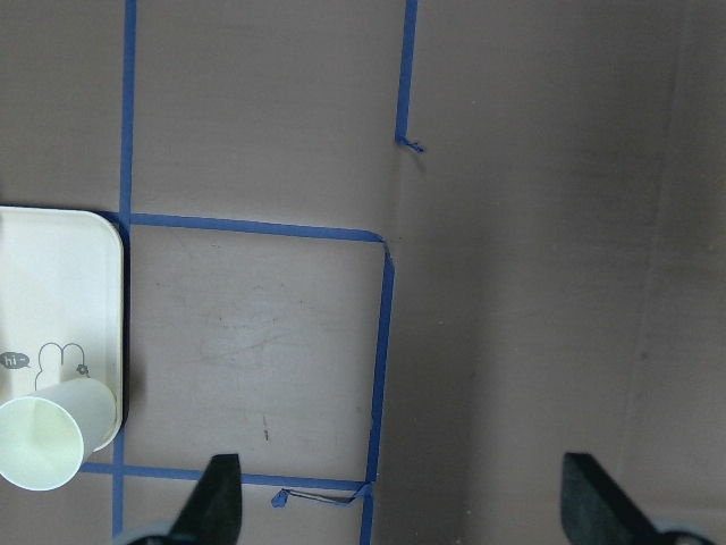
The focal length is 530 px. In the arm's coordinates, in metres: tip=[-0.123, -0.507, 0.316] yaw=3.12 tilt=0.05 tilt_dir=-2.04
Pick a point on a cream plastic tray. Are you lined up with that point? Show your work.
Cream plastic tray: at (61, 256)
Spot straight below the gripper: (375, 311)
Offset right in the image ≈ -0.283 m
Offset up in the image ≈ 0.058 m
Image right, in the arm's axes = (cos(yaw), sin(yaw)) = (cos(3.12), sin(3.12)) = (-1.000, 0.022)
Image up, in the arm's axes = (-sin(yaw), cos(yaw)) = (-0.022, -1.000)
Move = offset right × image right + offset up × image up = -0.283 × (-1.000, 0.022) + 0.058 × (-0.022, -1.000) = (0.282, -0.064) m
Target = tip + move = (-0.123, -0.507) + (0.282, -0.064) = (0.159, -0.571) m
Distance to move = √(0.282² + (-0.064)²) = 0.289 m
Lined up (within 0.02 m)? 0.289 ≥ 0.02, so no
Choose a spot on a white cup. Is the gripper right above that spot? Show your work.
White cup: at (57, 425)
Spot straight below the gripper: (375, 311)
Offset right in the image ≈ -0.295 m
Offset up in the image ≈ -0.097 m
Image right, in the arm's axes = (cos(yaw), sin(yaw)) = (cos(3.12), sin(3.12)) = (-1.000, 0.022)
Image up, in the arm's axes = (-sin(yaw), cos(yaw)) = (-0.022, -1.000)
Move = offset right × image right + offset up × image up = -0.295 × (-1.000, 0.022) + (-0.097) × (-0.022, -1.000) = (0.297, 0.091) m
Target = tip + move = (-0.123, -0.507) + (0.297, 0.091) = (0.174, -0.416) m
Distance to move = √(0.297² + 0.091²) = 0.311 m
Lined up (within 0.02 m)? 0.311 ≥ 0.02, so no
